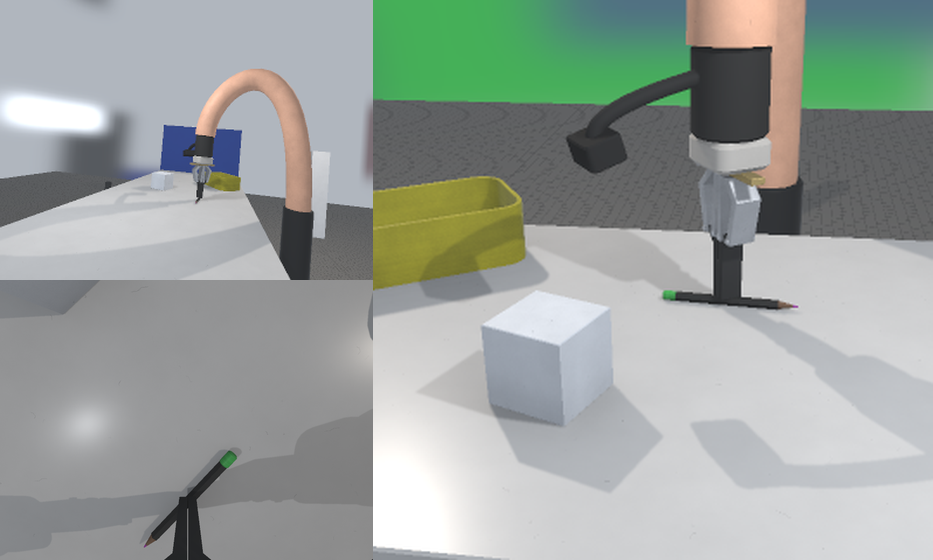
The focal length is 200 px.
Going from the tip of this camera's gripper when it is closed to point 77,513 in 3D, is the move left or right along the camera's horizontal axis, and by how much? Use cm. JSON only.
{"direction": "left", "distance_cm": 10.3}

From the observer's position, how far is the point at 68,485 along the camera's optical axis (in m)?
0.175

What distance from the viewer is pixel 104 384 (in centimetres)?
14.9

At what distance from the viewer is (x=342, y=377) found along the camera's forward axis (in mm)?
144

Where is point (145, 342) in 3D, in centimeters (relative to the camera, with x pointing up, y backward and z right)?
(5.5, -14.0, -2.9)

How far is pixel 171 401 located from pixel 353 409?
0.140 meters

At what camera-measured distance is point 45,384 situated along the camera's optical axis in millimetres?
150

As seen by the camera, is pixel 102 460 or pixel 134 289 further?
pixel 102 460

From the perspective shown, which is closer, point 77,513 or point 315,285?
point 315,285

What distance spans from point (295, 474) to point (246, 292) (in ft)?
0.478

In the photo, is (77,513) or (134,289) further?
(77,513)

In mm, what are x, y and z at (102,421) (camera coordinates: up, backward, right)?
(-1, -158, -67)

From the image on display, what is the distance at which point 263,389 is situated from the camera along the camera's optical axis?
148mm

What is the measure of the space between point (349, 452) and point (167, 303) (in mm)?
182

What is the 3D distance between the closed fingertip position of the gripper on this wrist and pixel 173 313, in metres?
0.151

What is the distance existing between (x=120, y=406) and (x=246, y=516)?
0.485 ft

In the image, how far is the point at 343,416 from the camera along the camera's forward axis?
15.2cm

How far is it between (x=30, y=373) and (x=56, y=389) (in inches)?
0.84

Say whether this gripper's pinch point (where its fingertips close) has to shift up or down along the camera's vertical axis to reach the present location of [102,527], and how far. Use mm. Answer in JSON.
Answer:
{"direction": "down", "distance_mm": 28}

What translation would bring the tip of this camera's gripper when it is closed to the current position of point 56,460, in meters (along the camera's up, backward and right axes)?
(0.040, -0.001, -0.112)

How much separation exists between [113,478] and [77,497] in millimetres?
40

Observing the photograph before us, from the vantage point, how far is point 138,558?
0.646 ft

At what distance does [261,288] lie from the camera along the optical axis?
130mm

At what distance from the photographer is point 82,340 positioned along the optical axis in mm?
141

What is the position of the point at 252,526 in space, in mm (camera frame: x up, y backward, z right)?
(-99, -183, 62)
